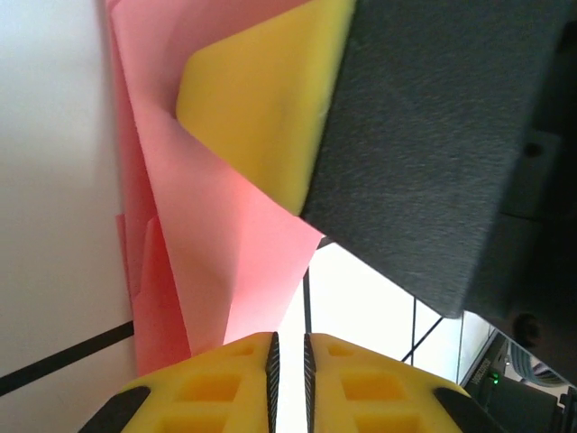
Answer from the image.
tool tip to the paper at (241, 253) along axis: 2.4 cm
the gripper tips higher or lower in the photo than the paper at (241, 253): Lower
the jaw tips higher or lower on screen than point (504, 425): Higher
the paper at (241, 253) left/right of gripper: Left
